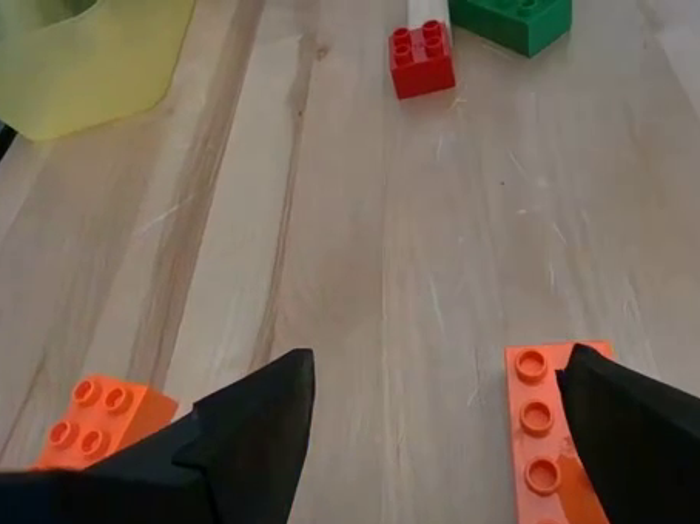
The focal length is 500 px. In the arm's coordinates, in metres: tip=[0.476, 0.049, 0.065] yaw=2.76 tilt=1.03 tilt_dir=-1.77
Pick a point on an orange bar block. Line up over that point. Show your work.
Orange bar block: at (558, 509)
Where the gripper would land: (485, 455)
Error right in the image ≈ 0.020 m
Error up in the image ≈ -0.020 m
Image right, in the arm's axes = (cos(yaw), sin(yaw)) = (cos(2.76), sin(2.76)) = (-0.928, 0.372)
Image up, in the arm's axes = (-sin(yaw), cos(yaw)) = (-0.372, -0.928)
Move = error right · image right + error up · image up = 0.020 · (-0.928, 0.372) + (-0.020) · (-0.372, -0.928) = (-0.011, 0.026) m
Goal = tip + move = (0.476, 0.049) + (-0.011, 0.026) = (0.465, 0.075) m
Distance to move = √((-0.011)² + 0.026²) = 0.028 m
Lined up before moving (within 0.02 m)? 0.028 ≥ 0.02, so no
